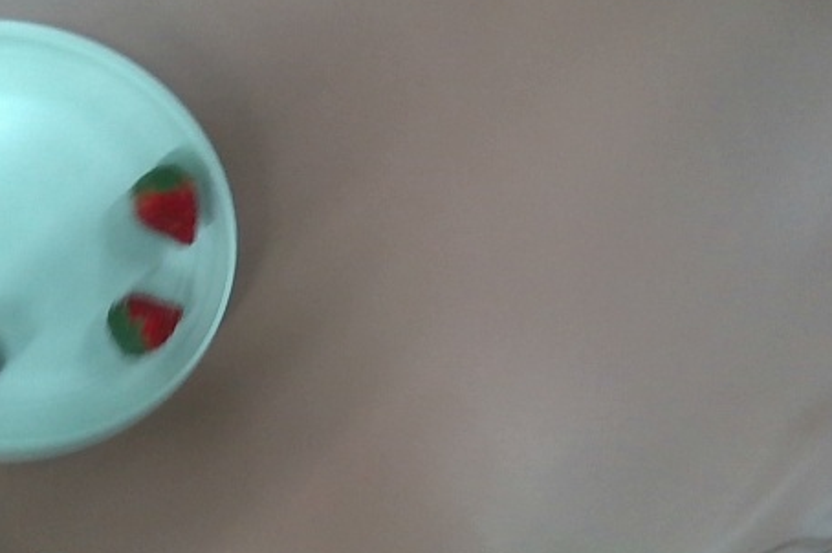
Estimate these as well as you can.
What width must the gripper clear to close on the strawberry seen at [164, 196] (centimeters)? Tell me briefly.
Something like 3.0 cm.
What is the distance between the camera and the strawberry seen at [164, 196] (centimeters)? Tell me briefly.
I'd estimate 33.3 cm.
